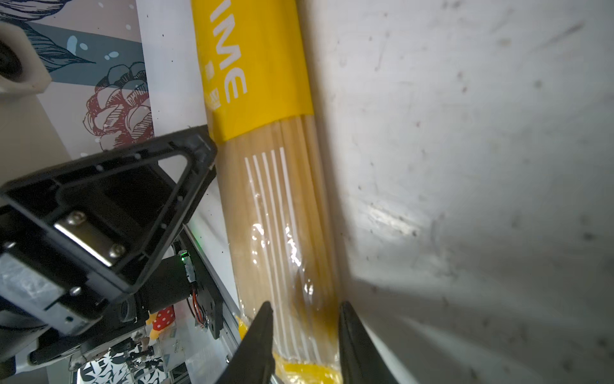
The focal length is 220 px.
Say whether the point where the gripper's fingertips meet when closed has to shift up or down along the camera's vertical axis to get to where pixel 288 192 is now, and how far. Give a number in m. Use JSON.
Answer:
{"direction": "up", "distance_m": 0.049}

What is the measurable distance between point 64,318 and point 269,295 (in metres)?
0.100

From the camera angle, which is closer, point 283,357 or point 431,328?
point 431,328

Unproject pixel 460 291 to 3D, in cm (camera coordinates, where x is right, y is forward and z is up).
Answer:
(4.8, 6.7, -3.0)

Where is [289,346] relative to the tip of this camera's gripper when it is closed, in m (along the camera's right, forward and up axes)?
(-0.007, 0.007, -0.019)

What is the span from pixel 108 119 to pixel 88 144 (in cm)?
6.1

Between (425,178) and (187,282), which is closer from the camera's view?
(425,178)

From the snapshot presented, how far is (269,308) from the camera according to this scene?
0.087 metres

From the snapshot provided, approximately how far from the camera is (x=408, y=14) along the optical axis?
0.064 m

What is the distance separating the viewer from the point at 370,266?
0.091 metres

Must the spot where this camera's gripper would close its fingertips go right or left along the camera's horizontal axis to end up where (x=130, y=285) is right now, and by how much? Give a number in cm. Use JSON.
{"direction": "left", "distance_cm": 8.6}

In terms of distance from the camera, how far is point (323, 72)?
0.305 feet

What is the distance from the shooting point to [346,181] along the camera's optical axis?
0.093 m

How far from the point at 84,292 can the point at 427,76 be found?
0.174 meters

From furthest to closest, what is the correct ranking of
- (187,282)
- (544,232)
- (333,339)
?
(187,282), (333,339), (544,232)

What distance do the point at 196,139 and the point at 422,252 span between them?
4.25 inches

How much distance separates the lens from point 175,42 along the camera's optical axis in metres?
0.244

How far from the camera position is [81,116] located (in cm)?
42.4

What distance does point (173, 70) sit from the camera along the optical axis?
10.57 inches

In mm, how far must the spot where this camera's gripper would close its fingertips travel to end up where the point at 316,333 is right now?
11

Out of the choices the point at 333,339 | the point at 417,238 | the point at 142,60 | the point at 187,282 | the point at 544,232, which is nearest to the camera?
the point at 544,232

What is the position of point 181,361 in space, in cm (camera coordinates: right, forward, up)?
(-36.7, 63.4, -47.7)

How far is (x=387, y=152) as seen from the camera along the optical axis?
0.251 ft

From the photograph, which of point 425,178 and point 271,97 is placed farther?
point 271,97

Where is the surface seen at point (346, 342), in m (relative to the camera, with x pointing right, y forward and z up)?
(0.014, 0.075, -0.050)

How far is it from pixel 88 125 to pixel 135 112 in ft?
0.278

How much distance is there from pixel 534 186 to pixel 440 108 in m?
0.029
